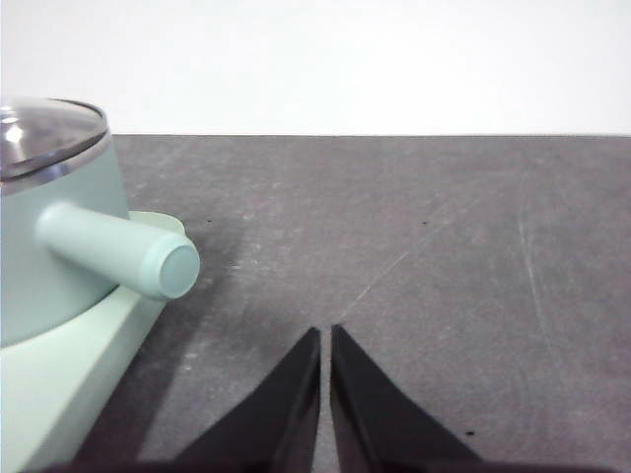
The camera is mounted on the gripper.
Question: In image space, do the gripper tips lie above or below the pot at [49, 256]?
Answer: Below.

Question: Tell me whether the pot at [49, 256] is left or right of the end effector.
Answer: Left.

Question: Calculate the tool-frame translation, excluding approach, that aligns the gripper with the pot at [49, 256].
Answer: Left by 142 millimetres, then down by 22 millimetres.

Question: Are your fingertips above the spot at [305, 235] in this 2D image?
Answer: No.

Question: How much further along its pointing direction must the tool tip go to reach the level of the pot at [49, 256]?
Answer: 107 millimetres.

